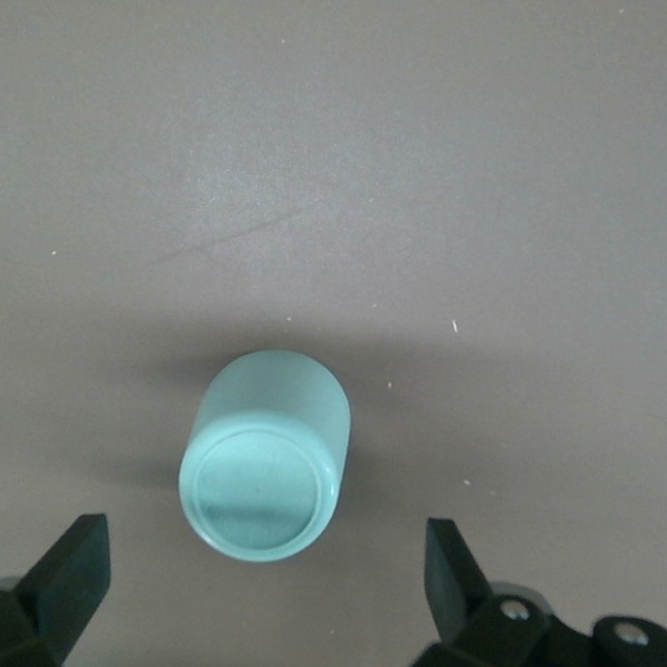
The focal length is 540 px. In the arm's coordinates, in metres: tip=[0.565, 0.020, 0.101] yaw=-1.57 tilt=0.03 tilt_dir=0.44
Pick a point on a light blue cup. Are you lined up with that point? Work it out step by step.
Light blue cup: at (263, 466)
Where the gripper would land: (276, 501)
Gap right in the image: about -0.004 m
Gap up in the image: about 0.013 m
Image right, in the arm's axes = (cos(yaw), sin(yaw)) = (cos(-1.57), sin(-1.57)) = (0.001, -1.000)
Image up, in the arm's axes = (-sin(yaw), cos(yaw)) = (1.000, 0.001)
Move = gap right * image right + gap up * image up = -0.004 * (0.001, -1.000) + 0.013 * (1.000, 0.001) = (0.013, 0.004) m
New position = tip + move = (0.565, 0.020) + (0.013, 0.004) = (0.578, 0.024) m
Distance to move = sqrt(0.013^2 + 0.004^2) = 0.014 m
Lined up (within 0.02 m)? 0.014 < 0.02, so yes
